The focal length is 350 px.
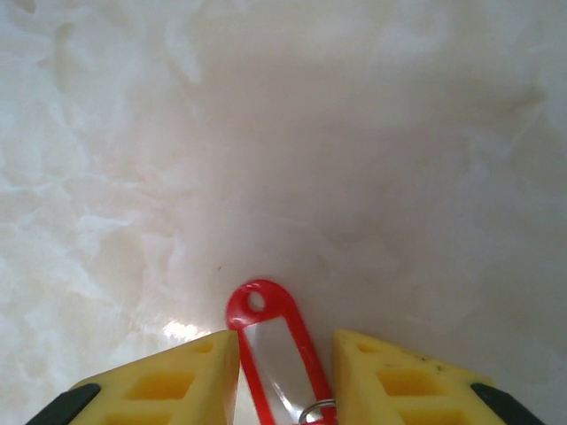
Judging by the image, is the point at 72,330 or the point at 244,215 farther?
the point at 72,330

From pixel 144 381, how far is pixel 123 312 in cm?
5.2

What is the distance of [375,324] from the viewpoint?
0.090 metres

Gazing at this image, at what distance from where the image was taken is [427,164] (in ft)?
0.275

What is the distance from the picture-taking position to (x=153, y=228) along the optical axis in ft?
0.359

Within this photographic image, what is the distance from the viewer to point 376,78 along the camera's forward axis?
0.282 ft

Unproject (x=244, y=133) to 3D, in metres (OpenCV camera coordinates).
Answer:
(-0.011, -0.023, 0.098)

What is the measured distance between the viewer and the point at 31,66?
0.120 meters

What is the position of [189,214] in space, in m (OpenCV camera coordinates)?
(-0.028, 0.000, 0.105)

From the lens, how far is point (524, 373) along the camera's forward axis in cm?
8.1

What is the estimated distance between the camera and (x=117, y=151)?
0.112 metres

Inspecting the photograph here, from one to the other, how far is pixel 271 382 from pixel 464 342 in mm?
53

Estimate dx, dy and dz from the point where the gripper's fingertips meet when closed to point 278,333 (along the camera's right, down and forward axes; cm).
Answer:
(-0.2, -0.2, 0.5)

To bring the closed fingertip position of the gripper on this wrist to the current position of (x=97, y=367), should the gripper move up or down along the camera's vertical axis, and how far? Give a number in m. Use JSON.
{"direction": "down", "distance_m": 0.018}

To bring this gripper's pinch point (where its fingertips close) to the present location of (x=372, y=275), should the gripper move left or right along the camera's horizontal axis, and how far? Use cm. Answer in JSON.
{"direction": "right", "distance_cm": 2.2}

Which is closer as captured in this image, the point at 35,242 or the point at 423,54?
the point at 423,54

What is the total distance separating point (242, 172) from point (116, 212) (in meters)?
0.047

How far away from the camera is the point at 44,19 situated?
0.117m

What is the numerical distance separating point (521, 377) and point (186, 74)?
11.8 centimetres

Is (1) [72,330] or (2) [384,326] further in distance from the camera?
(1) [72,330]

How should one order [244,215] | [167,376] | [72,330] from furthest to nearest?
[72,330], [244,215], [167,376]

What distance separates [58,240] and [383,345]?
11.3cm

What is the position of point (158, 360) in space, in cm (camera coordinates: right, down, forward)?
(-2.7, 3.1, 7.4)

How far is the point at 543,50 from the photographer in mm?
75

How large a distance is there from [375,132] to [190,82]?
0.055 m

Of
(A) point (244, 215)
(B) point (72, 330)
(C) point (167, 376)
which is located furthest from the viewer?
(B) point (72, 330)

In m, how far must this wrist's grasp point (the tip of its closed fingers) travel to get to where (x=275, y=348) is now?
0.006
